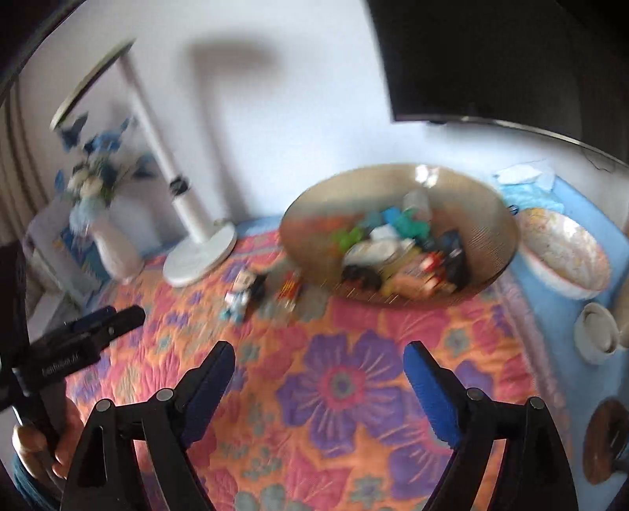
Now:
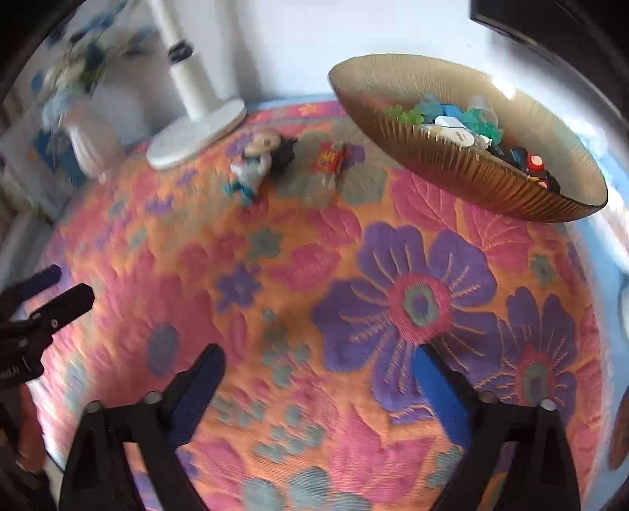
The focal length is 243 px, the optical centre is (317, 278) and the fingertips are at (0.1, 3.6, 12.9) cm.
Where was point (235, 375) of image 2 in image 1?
[233, 430]
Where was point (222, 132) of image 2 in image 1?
[219, 259]
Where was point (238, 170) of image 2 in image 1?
[231, 299]
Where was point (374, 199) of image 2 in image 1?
[319, 315]
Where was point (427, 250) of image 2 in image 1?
[352, 348]
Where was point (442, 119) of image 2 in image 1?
[377, 231]
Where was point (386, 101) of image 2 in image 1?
[336, 221]
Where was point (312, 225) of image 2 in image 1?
[277, 339]
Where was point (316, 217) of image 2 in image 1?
[280, 334]
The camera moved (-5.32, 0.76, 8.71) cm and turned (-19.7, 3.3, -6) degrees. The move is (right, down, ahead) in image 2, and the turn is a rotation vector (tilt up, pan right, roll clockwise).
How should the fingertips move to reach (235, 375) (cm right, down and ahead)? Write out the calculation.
Match in image 1: (233, 430)
Lens distortion: too large to triangulate
Depth by eye ≈ 12.0 cm
Right of the camera ≈ -4.4 cm
Down from the camera ≈ 5.3 cm
Offset = (right, down, depth) − fingertips = (-4.4, 5.3, 12.0) − (0.1, 3.6, 12.9) = (-4.5, 1.7, -0.9) cm
Would closing now pinch that exact spot? maybe
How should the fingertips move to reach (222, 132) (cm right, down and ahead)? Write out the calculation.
Match in image 1: (219, 259)
Lens distortion: too large to triangulate
Depth by eye ≈ 23.4 cm
Right of the camera ≈ -11.3 cm
Down from the camera ≈ -17.4 cm
Offset = (right, down, depth) − fingertips = (-11.3, -17.4, 23.4) − (0.1, 3.6, 12.9) = (-11.4, -21.0, 10.5) cm
Would closing now pinch that exact spot? no
